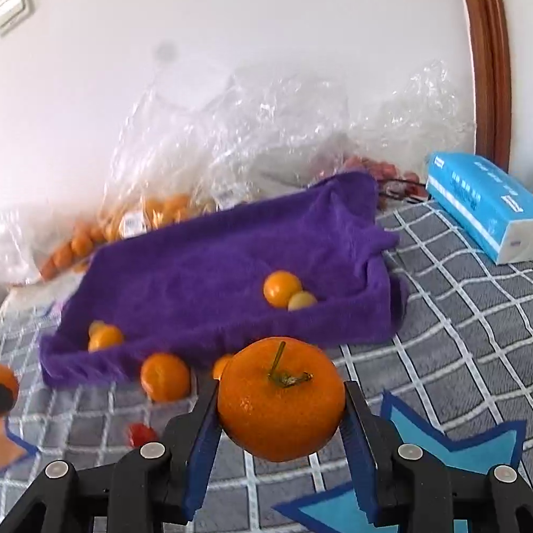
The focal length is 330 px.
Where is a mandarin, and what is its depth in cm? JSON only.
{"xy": [165, 377], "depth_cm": 23.7}
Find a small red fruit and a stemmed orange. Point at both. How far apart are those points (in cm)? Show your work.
Small red fruit: at (141, 432), depth: about 21.3 cm
Stemmed orange: at (280, 400), depth: about 9.6 cm
Gap across the image: about 12.1 cm
Depth gap = 21.3 - 9.6 = 11.7 cm
Total distance = sqrt(gap across the image^2 + depth gap^2) = sqrt(12.1^2 + 11.7^2) = 16.8 cm
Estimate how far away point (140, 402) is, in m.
0.25
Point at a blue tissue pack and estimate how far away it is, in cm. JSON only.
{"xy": [488, 204], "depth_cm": 26.4}
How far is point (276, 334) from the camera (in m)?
0.25
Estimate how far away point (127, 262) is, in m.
0.40
